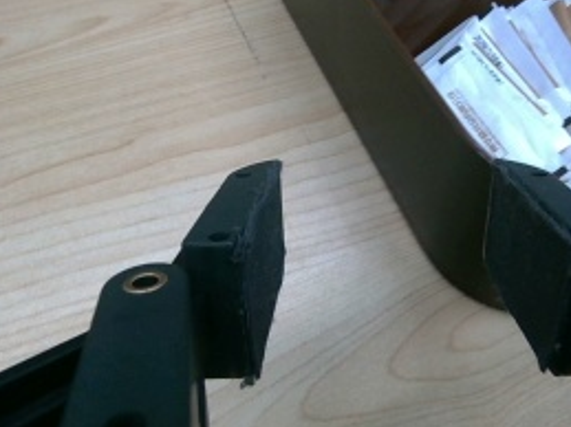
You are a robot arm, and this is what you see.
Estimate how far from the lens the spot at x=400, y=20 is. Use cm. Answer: 19.0 cm.
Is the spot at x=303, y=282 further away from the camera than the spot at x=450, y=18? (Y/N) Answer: N.
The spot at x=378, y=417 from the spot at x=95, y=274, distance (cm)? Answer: 10.6 cm.
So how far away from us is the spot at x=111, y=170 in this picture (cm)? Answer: 20.2 cm.
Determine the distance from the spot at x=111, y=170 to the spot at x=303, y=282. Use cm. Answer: 9.2 cm.
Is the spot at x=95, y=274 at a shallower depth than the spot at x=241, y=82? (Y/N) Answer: Y.
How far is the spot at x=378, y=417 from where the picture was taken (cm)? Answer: 13.9 cm.
